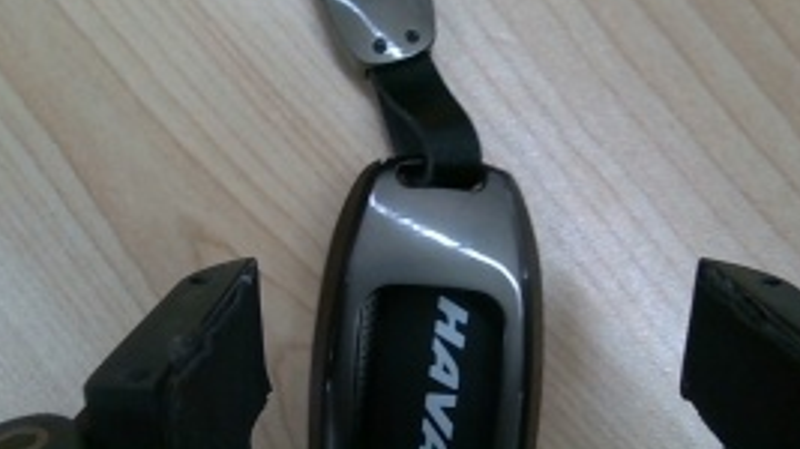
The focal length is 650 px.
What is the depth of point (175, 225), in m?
0.132
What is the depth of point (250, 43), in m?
0.134
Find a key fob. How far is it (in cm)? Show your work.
Position in the image: (429, 309)
Opposite edges: (314, 385), (538, 401)
Size in pixels = sqrt((538 - 314)**2 + (401 - 385)**2) = 225 px
Real size ~ 4.0 cm
Distance = focal length * real size / size in pixels = 650 * 4.0 / 225 = 11.6 cm
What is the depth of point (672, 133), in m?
0.135
